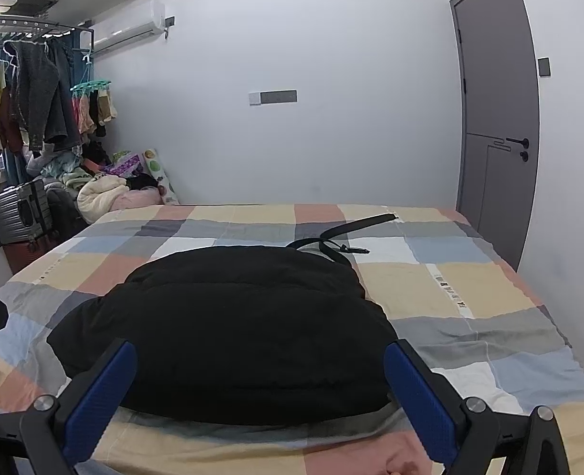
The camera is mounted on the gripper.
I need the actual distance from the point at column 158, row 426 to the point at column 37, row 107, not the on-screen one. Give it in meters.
about 1.866 meters

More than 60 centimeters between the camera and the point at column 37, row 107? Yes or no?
yes

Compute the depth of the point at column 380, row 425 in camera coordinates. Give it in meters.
about 0.333 meters

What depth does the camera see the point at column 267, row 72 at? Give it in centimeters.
about 186.4 centimeters

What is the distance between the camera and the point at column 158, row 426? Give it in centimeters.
about 31.9 centimeters

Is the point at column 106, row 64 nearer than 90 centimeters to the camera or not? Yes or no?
no

